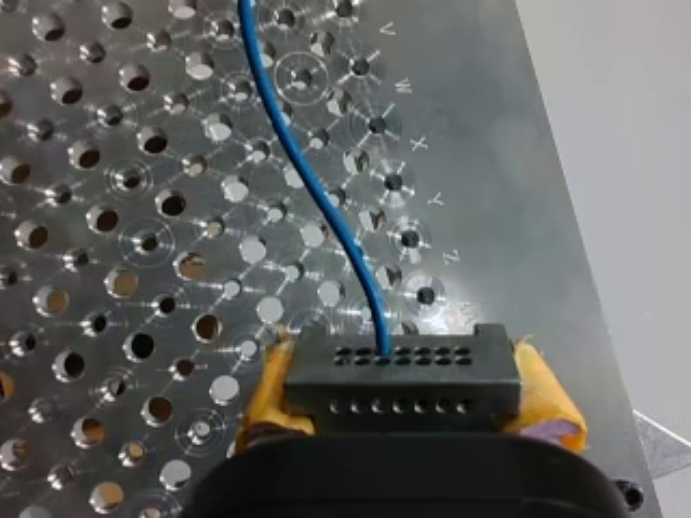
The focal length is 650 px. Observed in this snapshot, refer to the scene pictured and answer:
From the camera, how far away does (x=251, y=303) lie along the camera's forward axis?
0.206 meters

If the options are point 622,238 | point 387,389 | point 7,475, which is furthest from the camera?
point 622,238

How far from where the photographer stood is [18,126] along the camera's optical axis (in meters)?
0.201

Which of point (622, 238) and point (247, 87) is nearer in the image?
point (247, 87)

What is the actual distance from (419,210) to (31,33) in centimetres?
13.0

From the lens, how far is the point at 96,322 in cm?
19.9

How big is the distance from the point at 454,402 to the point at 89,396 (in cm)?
13.1

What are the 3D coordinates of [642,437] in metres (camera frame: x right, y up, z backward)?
(0.112, -0.067, -0.237)

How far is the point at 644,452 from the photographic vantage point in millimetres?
221

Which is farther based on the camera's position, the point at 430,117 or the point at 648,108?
the point at 648,108

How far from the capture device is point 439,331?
215 millimetres

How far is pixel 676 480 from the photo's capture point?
0.242 meters

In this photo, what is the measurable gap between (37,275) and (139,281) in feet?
0.092

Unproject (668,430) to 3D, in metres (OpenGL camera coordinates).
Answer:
(0.124, -0.066, -0.242)

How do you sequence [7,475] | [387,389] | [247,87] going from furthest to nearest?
1. [247,87]
2. [7,475]
3. [387,389]

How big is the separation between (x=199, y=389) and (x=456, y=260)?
0.093 m

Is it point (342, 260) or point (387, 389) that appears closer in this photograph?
point (387, 389)

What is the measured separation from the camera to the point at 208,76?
0.211m

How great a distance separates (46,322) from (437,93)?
14.3 centimetres

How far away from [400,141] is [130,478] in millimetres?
135

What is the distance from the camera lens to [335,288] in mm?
211

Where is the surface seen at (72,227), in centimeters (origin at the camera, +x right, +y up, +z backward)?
(-8.1, 0.9, -20.0)

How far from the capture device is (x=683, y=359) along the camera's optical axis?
24.9cm
